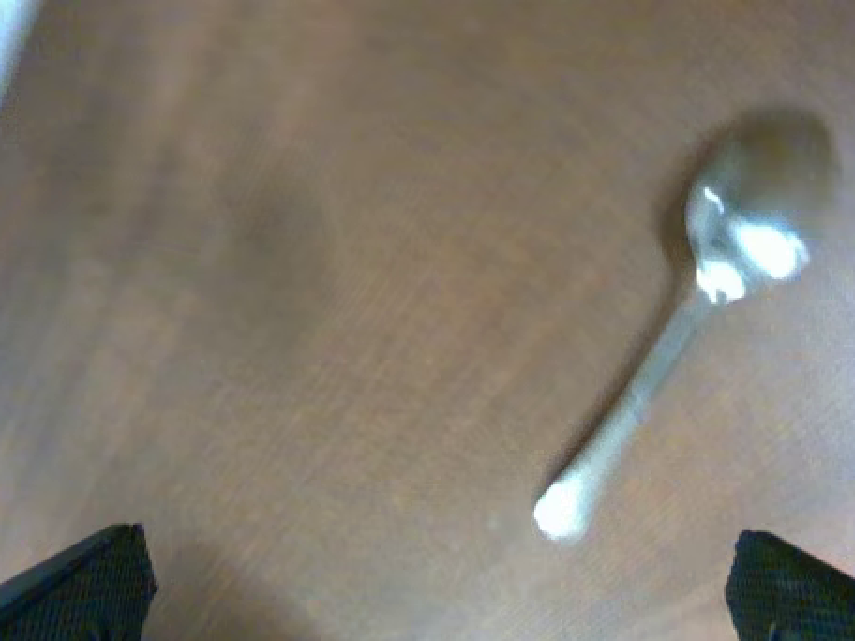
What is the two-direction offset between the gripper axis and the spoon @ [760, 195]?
Shift 11.7 cm to the right and 2.6 cm up.

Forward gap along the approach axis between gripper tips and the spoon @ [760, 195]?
About 14.9 cm along the axis.

